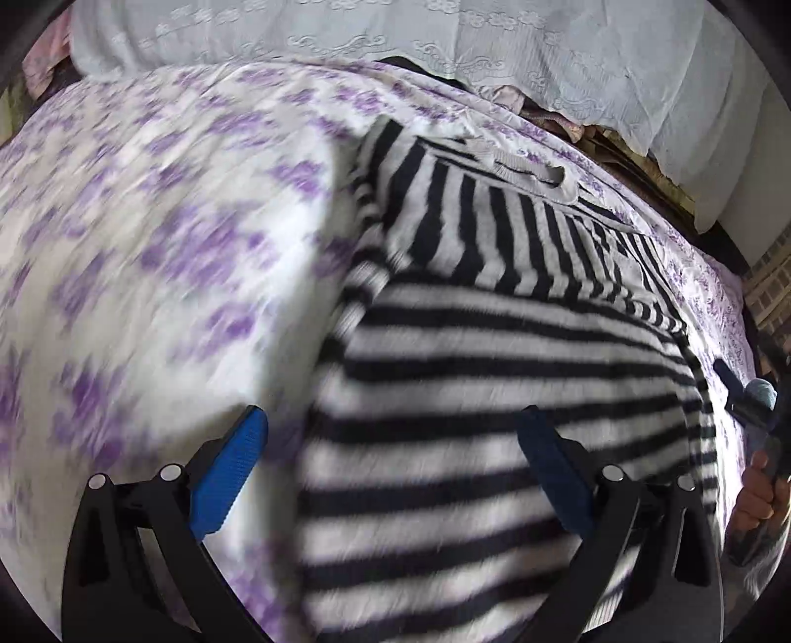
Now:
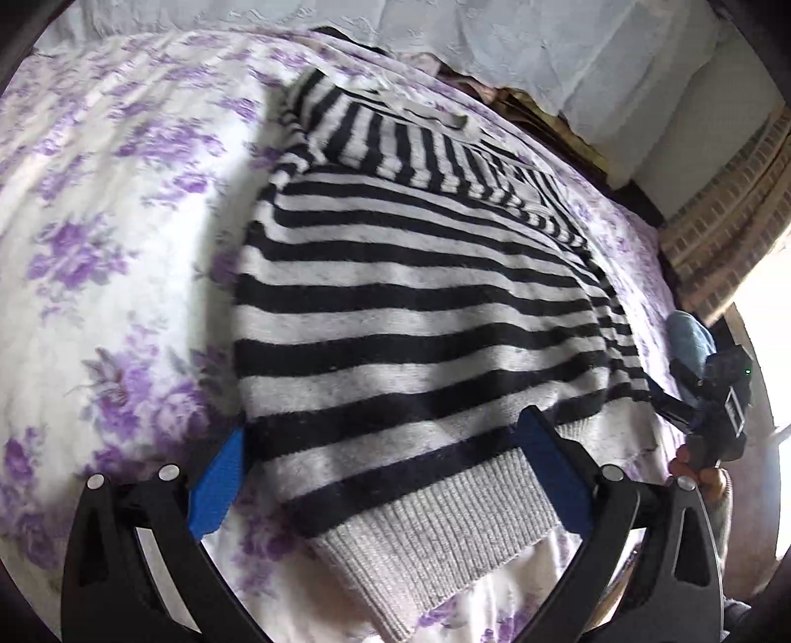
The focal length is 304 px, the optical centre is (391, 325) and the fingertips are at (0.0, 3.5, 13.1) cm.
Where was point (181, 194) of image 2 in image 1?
[217, 346]
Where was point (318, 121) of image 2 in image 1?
[399, 209]
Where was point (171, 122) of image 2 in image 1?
[209, 208]
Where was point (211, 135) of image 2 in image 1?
[259, 232]
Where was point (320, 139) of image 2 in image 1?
[402, 237]
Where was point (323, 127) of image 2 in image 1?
[405, 218]
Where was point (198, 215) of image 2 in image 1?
[245, 375]
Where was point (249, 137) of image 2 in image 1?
[312, 223]
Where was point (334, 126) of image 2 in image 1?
[420, 213]
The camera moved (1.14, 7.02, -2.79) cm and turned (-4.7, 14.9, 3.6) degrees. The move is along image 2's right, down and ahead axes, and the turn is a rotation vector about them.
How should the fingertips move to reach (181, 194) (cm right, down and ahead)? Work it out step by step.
Same point in image 1: (217, 346)
Lens distortion: too large to triangulate
Depth ≈ 11.5 cm
Right of the camera ≈ -10.5 cm
Down from the camera ≈ -6.5 cm
From the fingertips = (right, down, depth) - fingertips = (-10.5, -6.5, 11.5) - (0.0, 3.5, 13.1) = (-10.5, -10.0, -1.6) cm
If I closed now, would that point be between the fingertips? no
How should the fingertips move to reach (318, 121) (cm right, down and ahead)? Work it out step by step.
Same point in image 1: (399, 209)
Lens distortion: too large to triangulate
Depth ≈ 19.0 cm
Right of the camera ≈ -5.6 cm
Down from the camera ≈ -15.6 cm
From the fingertips = (right, down, depth) - fingertips = (-5.6, -15.6, 19.0) - (0.0, 3.5, 13.1) = (-5.6, -19.1, 5.9) cm
If I closed now, would that point be between the fingertips? no
